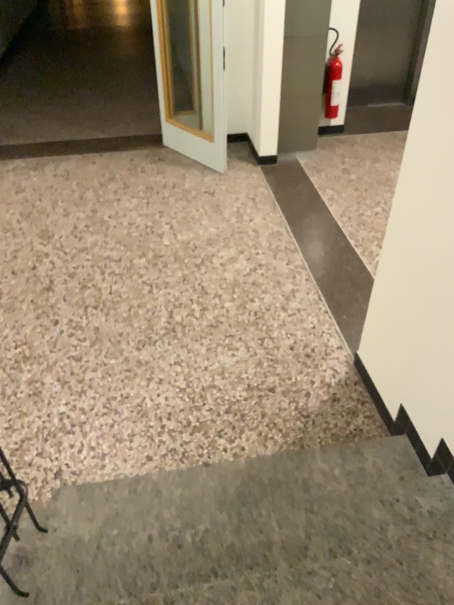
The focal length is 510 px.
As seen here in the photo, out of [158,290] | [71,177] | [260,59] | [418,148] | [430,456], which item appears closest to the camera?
[418,148]

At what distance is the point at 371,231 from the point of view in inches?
157

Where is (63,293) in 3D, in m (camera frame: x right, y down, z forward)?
(-1.09, -0.02, 3.42)

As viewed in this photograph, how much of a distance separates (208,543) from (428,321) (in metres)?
1.20

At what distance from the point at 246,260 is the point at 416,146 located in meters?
1.88

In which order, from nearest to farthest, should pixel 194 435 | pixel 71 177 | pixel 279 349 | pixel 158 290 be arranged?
1. pixel 194 435
2. pixel 279 349
3. pixel 158 290
4. pixel 71 177

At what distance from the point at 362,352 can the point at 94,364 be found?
1.51m

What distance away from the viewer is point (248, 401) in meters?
2.69

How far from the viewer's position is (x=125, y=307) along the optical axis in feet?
10.9

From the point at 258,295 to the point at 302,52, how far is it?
240 centimetres

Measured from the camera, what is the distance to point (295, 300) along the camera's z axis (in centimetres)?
334

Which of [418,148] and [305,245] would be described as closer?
[418,148]

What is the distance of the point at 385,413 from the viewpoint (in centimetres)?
255

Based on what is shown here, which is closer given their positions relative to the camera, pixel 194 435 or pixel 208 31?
pixel 194 435

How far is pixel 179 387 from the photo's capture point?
278cm

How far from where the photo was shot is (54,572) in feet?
5.72

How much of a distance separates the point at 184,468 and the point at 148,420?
379mm

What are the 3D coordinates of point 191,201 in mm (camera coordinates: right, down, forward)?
(-298, -825, 4395)

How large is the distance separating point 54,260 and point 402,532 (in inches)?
115

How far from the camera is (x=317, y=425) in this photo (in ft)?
8.37

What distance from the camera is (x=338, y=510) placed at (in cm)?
190

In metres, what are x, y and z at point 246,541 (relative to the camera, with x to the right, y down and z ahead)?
(0.07, 0.86, 1.77)

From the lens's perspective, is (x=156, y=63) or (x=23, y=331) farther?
(x=156, y=63)
